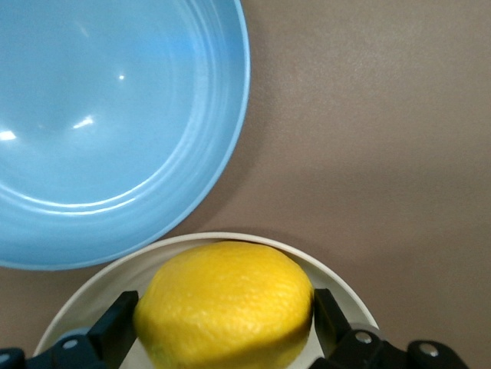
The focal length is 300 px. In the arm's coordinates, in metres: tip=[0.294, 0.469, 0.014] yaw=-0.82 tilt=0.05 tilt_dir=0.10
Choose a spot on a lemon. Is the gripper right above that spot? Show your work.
Lemon: pixel (225, 304)
Going straight down, the gripper lands at: (227, 293)
Offset right in the image: about 0.001 m
Offset up in the image: about 0.016 m (measured in the arm's xy plane; from this camera angle, the point appears below the landing spot)
Image right, in the arm's axes = (cos(yaw), sin(yaw)) = (cos(-0.82), sin(-0.82)) = (0.682, -0.731)
Image up, in the arm's axes = (-sin(yaw), cos(yaw)) = (0.731, 0.682)
Move = offset right * image right + offset up * image up = 0.001 * (0.682, -0.731) + 0.016 * (0.731, 0.682) = (0.012, 0.010) m
New position = tip + move = (0.294, 0.469) + (0.012, 0.010) = (0.306, 0.479) m
Length of the move = sqrt(0.012^2 + 0.010^2) = 0.016 m
Lined up (within 0.02 m)? 0.016 < 0.02, so yes
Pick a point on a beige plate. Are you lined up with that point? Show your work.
Beige plate: pixel (344, 296)
Going straight down, the gripper lands at: (227, 293)
Offset right in the image: about 0.065 m
Offset up in the image: about -0.002 m
Image right, in the arm's axes = (cos(yaw), sin(yaw)) = (cos(-0.82), sin(-0.82)) = (0.682, -0.731)
Image up, in the arm's axes = (-sin(yaw), cos(yaw)) = (0.731, 0.682)
Move = offset right * image right + offset up * image up = 0.065 * (0.682, -0.731) + (-0.002) * (0.731, 0.682) = (0.043, -0.049) m
New position = tip + move = (0.294, 0.469) + (0.043, -0.049) = (0.337, 0.420) m
Length of the move = sqrt(0.043^2 + (-0.049)^2) = 0.065 m
Lined up (within 0.02 m)? 0.065 >= 0.02, so no
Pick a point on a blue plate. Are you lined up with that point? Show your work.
Blue plate: pixel (114, 115)
Going straight down, the gripper lands at: (227, 293)
Offset right in the image: about -0.061 m
Offset up in the image: about 0.099 m
Image right, in the arm's axes = (cos(yaw), sin(yaw)) = (cos(-0.82), sin(-0.82)) = (0.682, -0.731)
Image up, in the arm's axes = (-sin(yaw), cos(yaw)) = (0.731, 0.682)
Move = offset right * image right + offset up * image up = -0.061 * (0.682, -0.731) + 0.099 * (0.731, 0.682) = (0.031, 0.112) m
New position = tip + move = (0.294, 0.469) + (0.031, 0.112) = (0.325, 0.581) m
Length of the move = sqrt(0.031^2 + 0.112^2) = 0.116 m
Lined up (within 0.02 m)? 0.116 >= 0.02, so no
